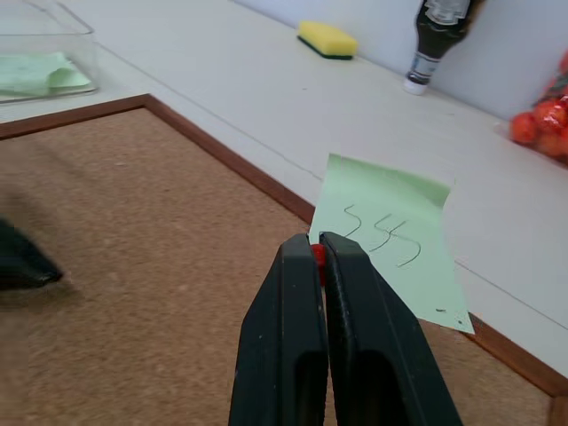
distance camera the surface at 14,193
A. 0.765 m
B. 0.400 m
C. 0.209 m
D. 0.109 m
C

Estimate how far from the lens the surface at 234,254 is.
A. 0.209 m
B. 0.434 m
C. 1.876 m
D. 0.902 m
A

What's the distance from my viewpoint to the surface at 131,296?
A. 0.041 m
B. 0.107 m
C. 0.174 m
D. 0.066 m
C

Estimate the distance from the camera to the surface at 303,264.
A. 0.042 m
B. 0.076 m
B

need distance the surface at 14,193 to the surface at 135,398
A. 0.044 m
B. 0.151 m
C. 0.081 m
B

How far does the surface at 93,261 lie from the point of view of this shot?
A. 0.184 m
B. 0.282 m
A

